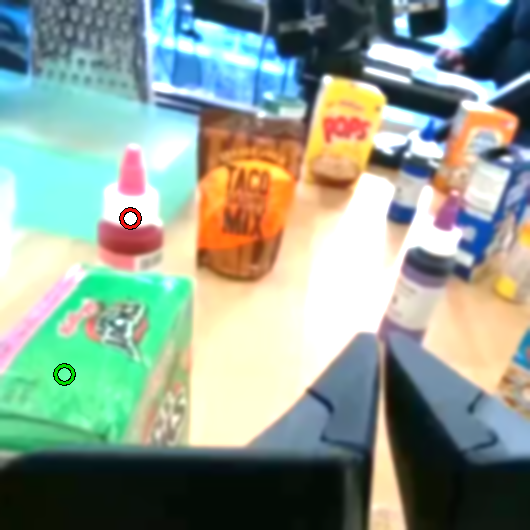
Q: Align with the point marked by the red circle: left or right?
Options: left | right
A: left
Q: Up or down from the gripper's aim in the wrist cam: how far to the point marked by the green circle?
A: 0.5 centimetres down
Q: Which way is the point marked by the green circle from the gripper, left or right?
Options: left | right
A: left
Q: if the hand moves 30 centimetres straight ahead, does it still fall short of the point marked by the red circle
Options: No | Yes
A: No
